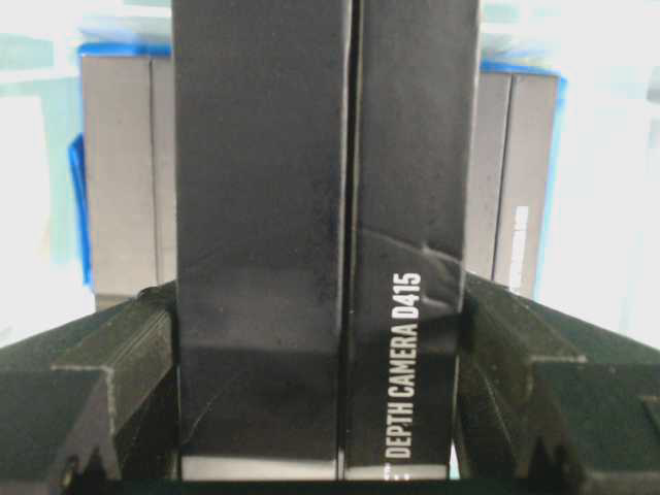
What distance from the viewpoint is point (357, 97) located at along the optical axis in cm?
11.1

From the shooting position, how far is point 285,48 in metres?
0.11

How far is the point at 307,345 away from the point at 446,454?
3.4 cm

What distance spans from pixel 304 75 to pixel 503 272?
0.734 ft

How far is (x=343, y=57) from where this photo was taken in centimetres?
10.9

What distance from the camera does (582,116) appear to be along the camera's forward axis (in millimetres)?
361

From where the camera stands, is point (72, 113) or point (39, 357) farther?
point (72, 113)

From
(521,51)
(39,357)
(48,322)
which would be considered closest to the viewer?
(39,357)

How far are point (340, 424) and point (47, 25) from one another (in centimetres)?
24.3

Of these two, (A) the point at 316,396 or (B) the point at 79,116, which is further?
(B) the point at 79,116

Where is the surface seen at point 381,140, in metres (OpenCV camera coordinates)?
(0.009, -0.019, 0.113)

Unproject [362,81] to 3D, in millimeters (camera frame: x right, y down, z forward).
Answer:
(6, -29, 111)

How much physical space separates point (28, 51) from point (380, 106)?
0.25 meters

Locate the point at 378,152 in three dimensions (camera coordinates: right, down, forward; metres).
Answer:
(0.009, -0.018, 0.113)

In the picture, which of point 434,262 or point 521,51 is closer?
point 434,262

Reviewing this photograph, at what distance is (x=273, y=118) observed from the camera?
111 mm

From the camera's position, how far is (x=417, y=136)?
11.3 centimetres

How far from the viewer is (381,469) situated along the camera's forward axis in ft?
0.42

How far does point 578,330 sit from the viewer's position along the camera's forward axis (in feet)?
0.33

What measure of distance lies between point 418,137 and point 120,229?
22.4 cm

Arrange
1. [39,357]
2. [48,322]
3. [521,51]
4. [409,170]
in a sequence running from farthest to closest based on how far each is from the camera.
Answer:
[48,322], [521,51], [409,170], [39,357]

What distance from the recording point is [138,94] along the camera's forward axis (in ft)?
0.96
